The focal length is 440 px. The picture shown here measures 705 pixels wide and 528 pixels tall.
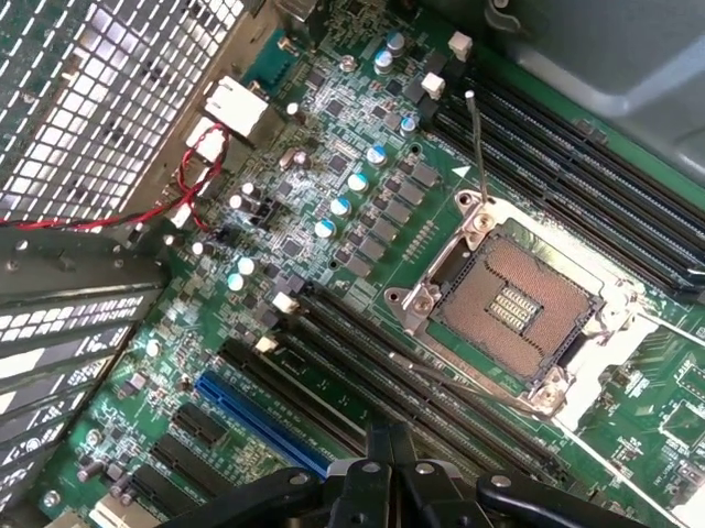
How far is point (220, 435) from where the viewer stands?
21.3 centimetres

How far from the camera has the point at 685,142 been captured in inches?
6.86

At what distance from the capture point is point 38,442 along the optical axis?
0.207 m

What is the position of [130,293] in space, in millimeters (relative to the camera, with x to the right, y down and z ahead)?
(-99, 11, 193)

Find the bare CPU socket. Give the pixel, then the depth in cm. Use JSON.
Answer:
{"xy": [518, 309], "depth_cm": 20.0}

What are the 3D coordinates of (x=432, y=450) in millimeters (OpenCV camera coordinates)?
(38, 86, 204)

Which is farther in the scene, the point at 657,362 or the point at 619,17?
the point at 657,362

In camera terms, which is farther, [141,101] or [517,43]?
[517,43]

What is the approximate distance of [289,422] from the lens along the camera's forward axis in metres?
0.215

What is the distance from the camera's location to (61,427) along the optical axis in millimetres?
218

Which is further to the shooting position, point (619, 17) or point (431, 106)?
point (431, 106)

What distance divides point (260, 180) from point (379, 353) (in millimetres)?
102

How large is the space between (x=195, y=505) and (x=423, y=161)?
0.205m

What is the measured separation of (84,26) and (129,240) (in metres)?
0.095

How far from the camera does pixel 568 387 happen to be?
0.191 metres

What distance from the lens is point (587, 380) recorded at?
0.186 meters

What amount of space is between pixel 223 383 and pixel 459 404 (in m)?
0.115

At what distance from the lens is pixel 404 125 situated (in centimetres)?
19.6
